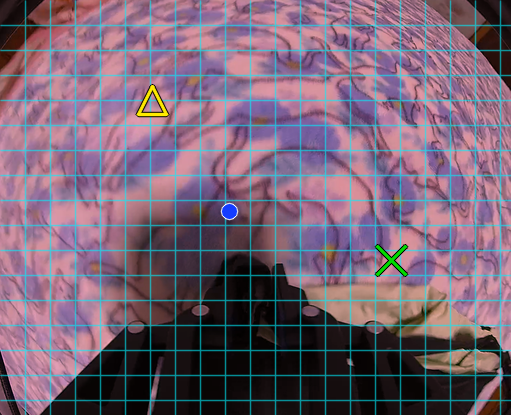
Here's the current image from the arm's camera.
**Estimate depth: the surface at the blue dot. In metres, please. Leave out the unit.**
0.14

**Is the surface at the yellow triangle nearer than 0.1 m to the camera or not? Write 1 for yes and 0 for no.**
0

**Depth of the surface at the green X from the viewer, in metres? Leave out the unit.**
0.14

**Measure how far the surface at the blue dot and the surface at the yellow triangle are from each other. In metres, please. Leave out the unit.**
0.12

